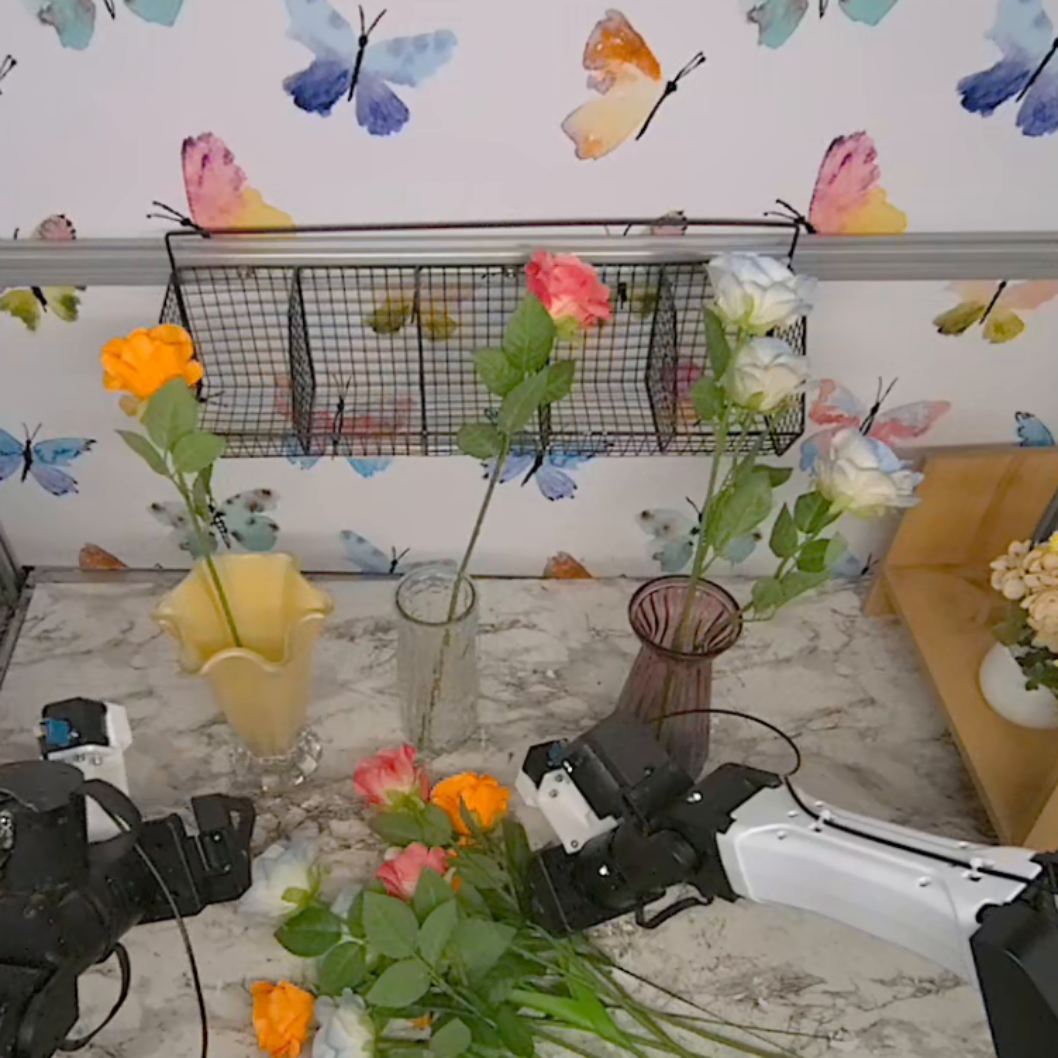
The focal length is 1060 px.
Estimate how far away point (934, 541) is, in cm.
111.6
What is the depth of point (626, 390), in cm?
103.3
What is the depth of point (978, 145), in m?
0.90
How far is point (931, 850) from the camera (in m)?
0.56
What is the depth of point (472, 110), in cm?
88.5
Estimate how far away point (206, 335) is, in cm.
99.4
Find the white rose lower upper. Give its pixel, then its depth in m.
(343, 1041), 0.835 m
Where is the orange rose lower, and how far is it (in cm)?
(283, 1012), 86.0 cm
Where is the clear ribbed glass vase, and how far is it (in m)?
(434, 621), 0.956 m
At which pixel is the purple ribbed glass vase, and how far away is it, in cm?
(678, 623), 95.0 cm
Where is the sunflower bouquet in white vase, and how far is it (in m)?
(1046, 599), 0.885 m
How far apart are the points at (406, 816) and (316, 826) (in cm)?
9.8
